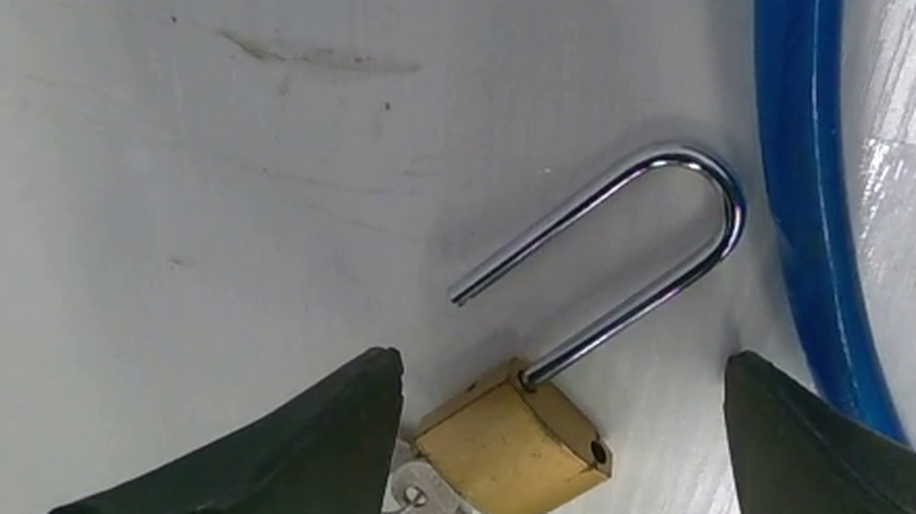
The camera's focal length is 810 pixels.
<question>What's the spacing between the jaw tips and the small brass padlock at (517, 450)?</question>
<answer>20 millimetres.</answer>
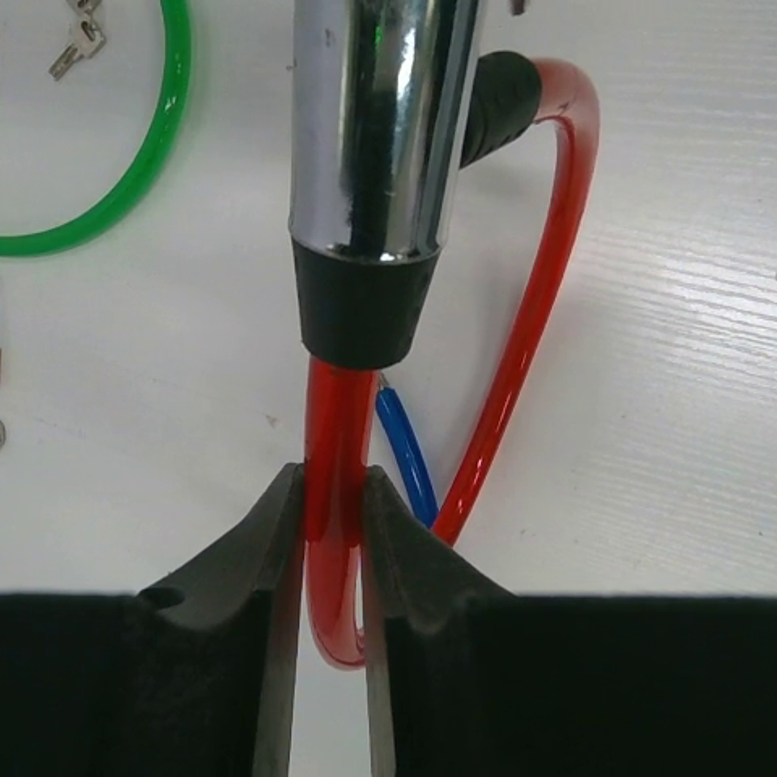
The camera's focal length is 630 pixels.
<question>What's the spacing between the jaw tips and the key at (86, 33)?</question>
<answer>315 millimetres.</answer>
